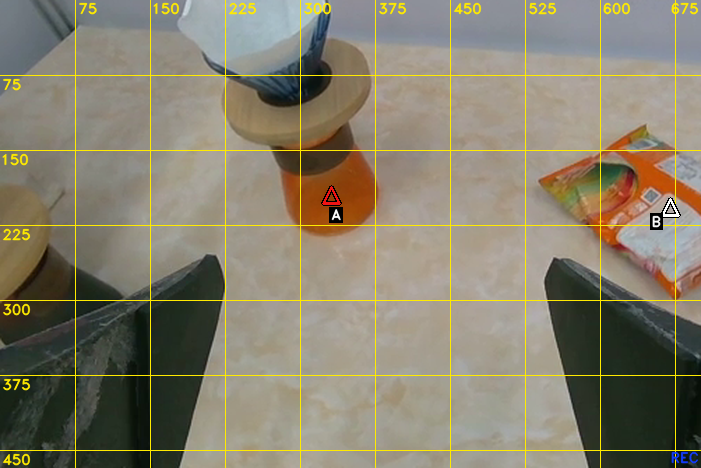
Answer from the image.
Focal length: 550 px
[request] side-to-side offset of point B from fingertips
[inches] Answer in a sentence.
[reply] The lateral offset of point B from the gripper fingertips is 8.7 inches to the right.
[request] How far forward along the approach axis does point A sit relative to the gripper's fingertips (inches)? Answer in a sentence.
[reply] Measured along the approach axis, the fingertips are short of point A by 9.0 inches.
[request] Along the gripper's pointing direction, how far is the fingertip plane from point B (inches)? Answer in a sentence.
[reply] Depth-wise, along the approach, point B lies in front of the fingers by 7.4 inches.
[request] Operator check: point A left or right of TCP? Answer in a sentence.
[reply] Compared with the jaws, point A is off to the left.
